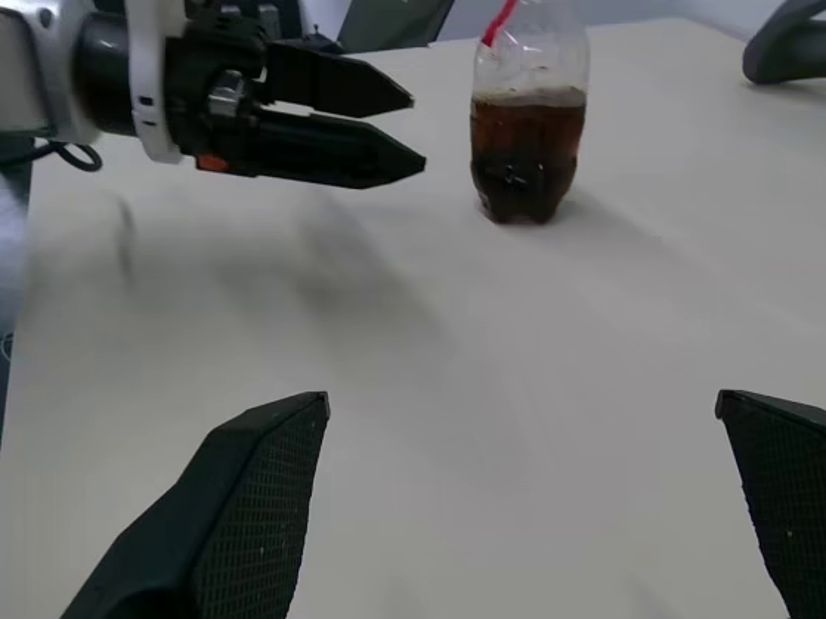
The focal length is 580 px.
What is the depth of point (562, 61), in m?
0.324
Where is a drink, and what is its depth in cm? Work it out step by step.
Pixel: (526, 136)
Endpoints: (528, 92), (528, 219)
Size in the image = 219 − 92 = 127 px
True size ≈ 7.6 cm
Distance = focal length × true size / size in the image = 580 × 7.6 / 127 = 34.7 cm
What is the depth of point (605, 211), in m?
0.384
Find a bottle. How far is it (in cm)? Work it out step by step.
Pixel: (534, 52)
Endpoints: (471, 109), (585, 113)
Size in the image = √((585 − 471)² + (113 − 109)²) = 114 px
True size ≈ 6.8 cm
Distance = focal length × true size / size in the image = 580 × 6.8 / 114 = 34.6 cm
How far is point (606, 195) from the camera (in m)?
0.399
